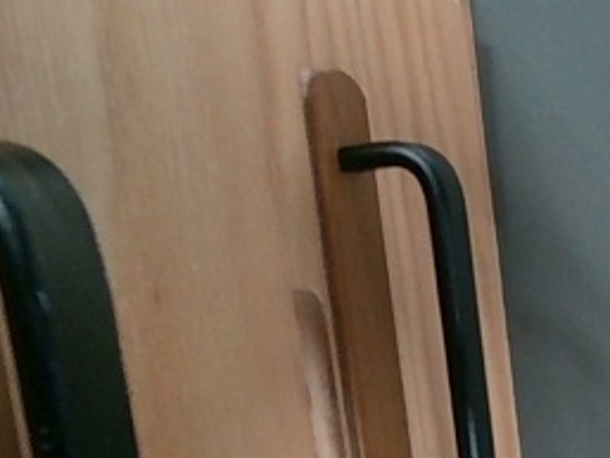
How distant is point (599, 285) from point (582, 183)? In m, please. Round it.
Around 0.04 meters.
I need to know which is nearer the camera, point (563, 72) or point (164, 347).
That would be point (164, 347).
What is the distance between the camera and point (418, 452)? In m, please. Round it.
I'd say 0.28 meters.
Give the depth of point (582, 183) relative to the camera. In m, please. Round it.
About 0.36 meters.
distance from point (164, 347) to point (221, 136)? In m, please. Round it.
About 0.05 meters, straight-line.
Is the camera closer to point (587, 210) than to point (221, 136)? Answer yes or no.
No.
